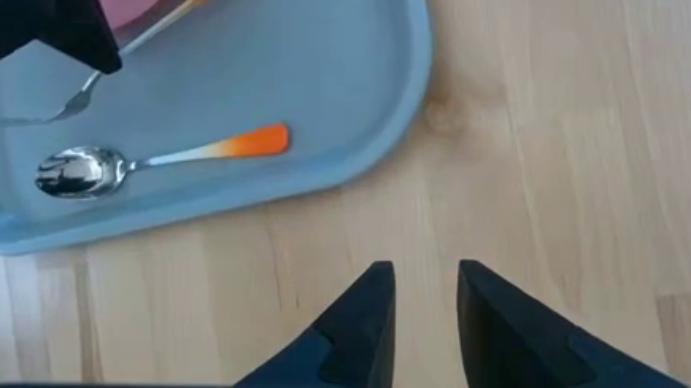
Q: Could you tell me the side and height adjustment to line the gripper up with the large grey rectangular plastic tray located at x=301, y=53? Answer in inches. No need to be exact. Spell it out.
A: Left by two inches, up by one inch
Q: sideways move needed to align with the spoon located at x=81, y=174? Answer in inches. No need to be exact. Spell it out.
A: Left by eight inches
Q: How far in front of the tool tip does the large grey rectangular plastic tray sit along the gripper's pointing direction, ignoring sideways offset? Answer in inches. No need to be exact. Spell it out.
A: Eight inches
